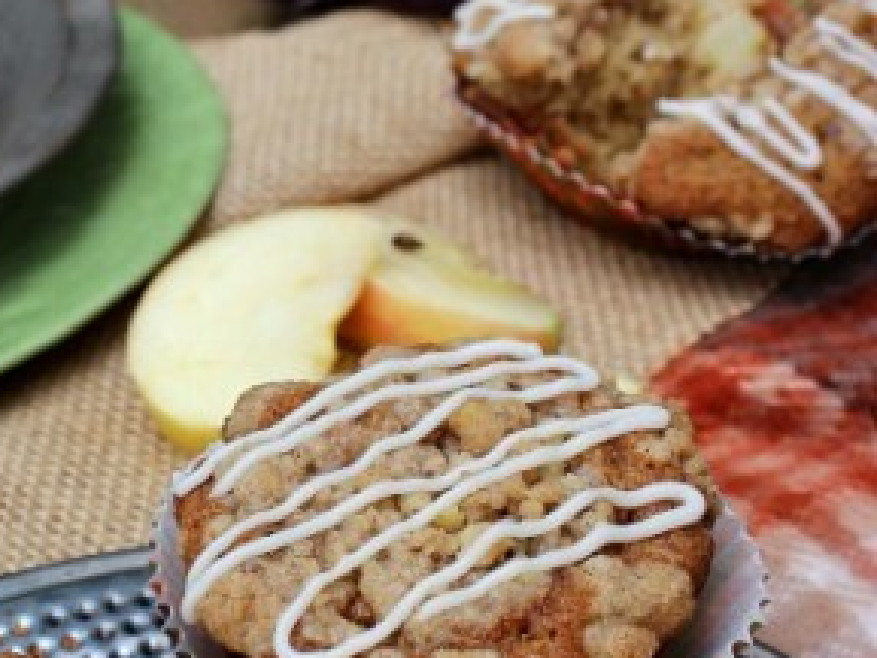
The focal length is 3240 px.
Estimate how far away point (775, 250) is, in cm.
53.6
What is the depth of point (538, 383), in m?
0.436
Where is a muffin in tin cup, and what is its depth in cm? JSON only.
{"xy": [453, 583], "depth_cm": 41.0}
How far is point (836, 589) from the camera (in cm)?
46.6
